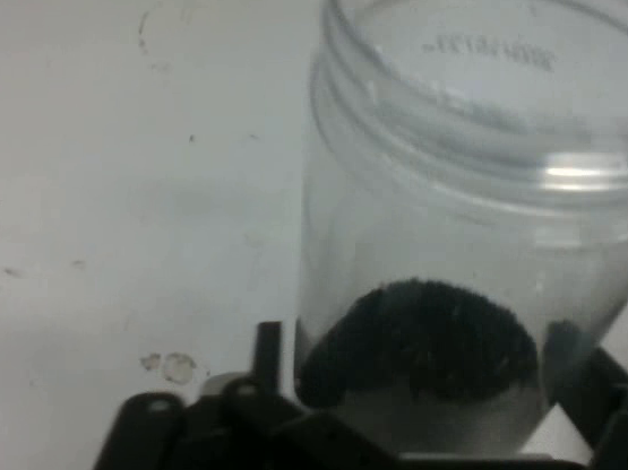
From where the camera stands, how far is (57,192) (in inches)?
12.18

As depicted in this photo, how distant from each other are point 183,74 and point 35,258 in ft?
0.443

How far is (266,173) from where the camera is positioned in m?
0.324

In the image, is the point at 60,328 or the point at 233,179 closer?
the point at 60,328

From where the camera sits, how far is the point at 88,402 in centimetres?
24.7

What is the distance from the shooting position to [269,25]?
0.400 meters

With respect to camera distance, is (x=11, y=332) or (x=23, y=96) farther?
(x=23, y=96)

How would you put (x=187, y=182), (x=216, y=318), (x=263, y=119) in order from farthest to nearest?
1. (x=263, y=119)
2. (x=187, y=182)
3. (x=216, y=318)

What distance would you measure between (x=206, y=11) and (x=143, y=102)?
0.285 feet

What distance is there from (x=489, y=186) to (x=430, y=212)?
0.102 ft

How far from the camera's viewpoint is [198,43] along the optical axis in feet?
1.266

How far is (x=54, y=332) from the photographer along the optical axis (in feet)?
0.867

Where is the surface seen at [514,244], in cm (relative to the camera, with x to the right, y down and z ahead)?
(8.7, 0.4, 30.0)

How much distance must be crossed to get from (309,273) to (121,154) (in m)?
0.113

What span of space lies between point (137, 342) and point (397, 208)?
126 millimetres

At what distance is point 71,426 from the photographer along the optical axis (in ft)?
0.792

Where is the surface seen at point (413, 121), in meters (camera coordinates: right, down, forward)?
(0.048, -0.055, 0.331)

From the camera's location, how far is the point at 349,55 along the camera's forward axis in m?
0.361

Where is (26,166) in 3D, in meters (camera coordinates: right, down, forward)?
(-0.134, -0.032, 0.319)

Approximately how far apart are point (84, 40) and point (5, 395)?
21.6cm

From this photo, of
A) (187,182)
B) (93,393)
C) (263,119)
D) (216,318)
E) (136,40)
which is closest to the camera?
(93,393)

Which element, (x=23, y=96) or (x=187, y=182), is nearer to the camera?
(x=187, y=182)

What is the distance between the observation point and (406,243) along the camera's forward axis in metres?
0.299
